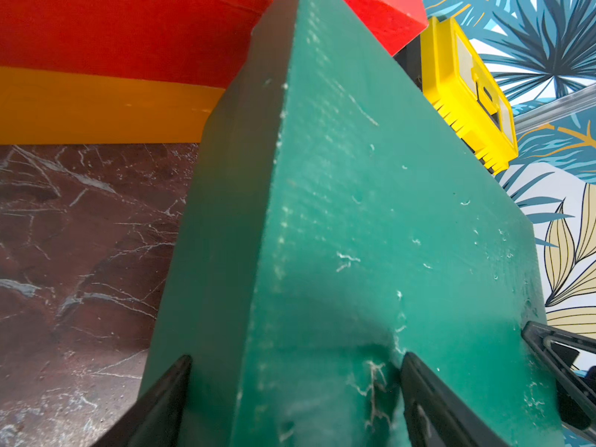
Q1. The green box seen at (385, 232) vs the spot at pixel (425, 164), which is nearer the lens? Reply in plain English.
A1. The green box seen at (385, 232) is the nearer one.

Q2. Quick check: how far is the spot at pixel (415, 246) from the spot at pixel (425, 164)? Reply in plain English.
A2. They're about 48 mm apart.

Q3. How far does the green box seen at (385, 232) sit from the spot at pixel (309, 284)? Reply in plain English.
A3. ~46 mm

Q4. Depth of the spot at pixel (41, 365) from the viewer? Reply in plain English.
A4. The depth is 216 mm.

